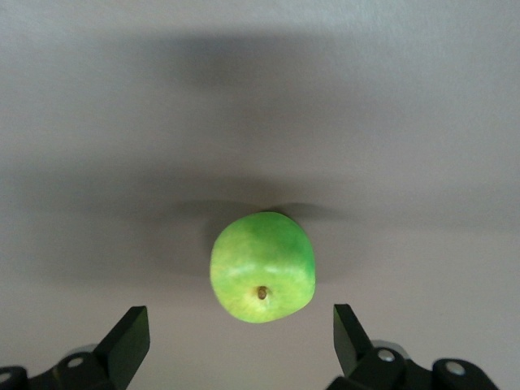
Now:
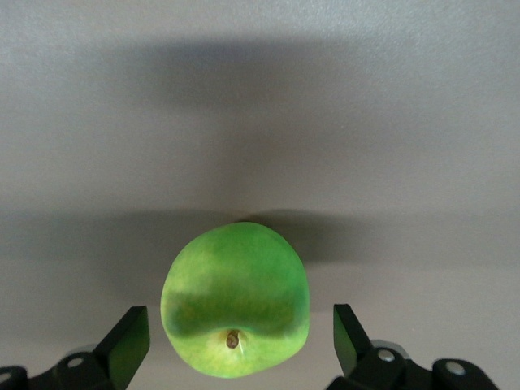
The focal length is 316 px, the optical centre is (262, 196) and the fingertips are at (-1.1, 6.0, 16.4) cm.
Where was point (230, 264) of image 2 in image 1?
[264, 240]
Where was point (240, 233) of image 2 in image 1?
[268, 219]
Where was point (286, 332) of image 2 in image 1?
[300, 289]
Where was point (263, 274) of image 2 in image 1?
[286, 247]
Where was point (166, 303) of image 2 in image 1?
[216, 267]
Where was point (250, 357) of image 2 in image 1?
[273, 306]
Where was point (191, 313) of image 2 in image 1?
[235, 273]
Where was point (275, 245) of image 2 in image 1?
[293, 229]
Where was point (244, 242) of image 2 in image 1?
[272, 226]
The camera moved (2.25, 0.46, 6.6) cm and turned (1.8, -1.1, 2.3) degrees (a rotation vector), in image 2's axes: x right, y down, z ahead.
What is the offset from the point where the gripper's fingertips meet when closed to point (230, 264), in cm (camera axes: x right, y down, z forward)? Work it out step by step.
Same point in image 1: (264, 240)
Lens distortion: small
With the camera's turn undone = (264, 240) rotated by (-1.8, 1.1, -2.3) degrees = (272, 250)
Disparity in x = 272 - 230 = 42 px
Pixels from centre = 272 - 262 = 10 px
Depth = (focal length × move right - pixels from centre × move ahead) / disparity = (316 × 2.25 - 10 × 6.6) / 42 = (711 - 66) / 42 = 645 / 42 = 15.4 cm
Right of the camera = (x - centre x) × depth / focal length = (230 - 262) × 15.4 / 316 = -1.6 cm
Down from the camera = (y - centre y) × depth / focal length = (264 - 196) × 15.4 / 316 = 3.3 cm
From the fingertips = (right, down, depth) - fingertips = (-1.6, 3.3, 15.4) - (-1.1, 6.0, 16.4) = (-0.5, -2.7, -1.0) cm
Is that point where the fingertips would close? no
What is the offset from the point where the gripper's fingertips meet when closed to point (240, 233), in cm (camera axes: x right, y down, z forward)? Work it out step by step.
Same point in image 1: (268, 219)
Lens distortion: small
With the camera's turn undone = (268, 219) rotated by (-1.8, 1.1, -2.3) degrees = (275, 229)
Disparity in x = 275 - 240 = 35 px
Pixels from centre = 275 - 262 = 13 px
Depth = (focal length × move right - pixels from centre × move ahead) / disparity = (316 × 2.25 - 13 × 6.6) / 35 = (711 - 85.8) / 35 = 625.2 / 35 = 17.9 cm
Right of the camera = (x - centre x) × depth / focal length = (240 - 262) × 17.9 / 316 = -1.2 cm
Down from the camera = (y - centre y) × depth / focal length = (233 - 196) × 17.9 / 316 = 2.1 cm
From the fingertips = (right, down, depth) - fingertips = (-1.2, 2.1, 17.9) - (-1.1, 6.0, 16.4) = (-0.1, -3.9, 1.5) cm
Is that point where the fingertips would close? no
